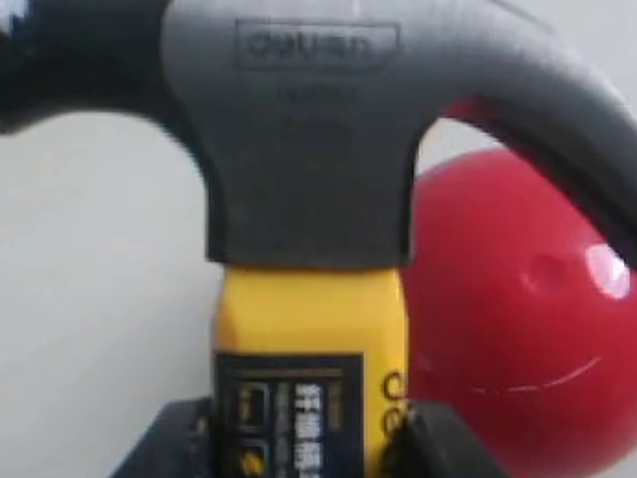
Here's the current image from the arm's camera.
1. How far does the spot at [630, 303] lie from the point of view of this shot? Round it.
0.22 meters.
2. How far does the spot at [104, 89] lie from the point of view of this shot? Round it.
0.10 meters.
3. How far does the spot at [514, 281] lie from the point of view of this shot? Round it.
0.22 meters.
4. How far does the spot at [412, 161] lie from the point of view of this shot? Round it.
0.11 meters.
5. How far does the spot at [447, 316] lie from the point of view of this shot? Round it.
0.23 meters.
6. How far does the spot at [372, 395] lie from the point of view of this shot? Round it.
0.11 meters.
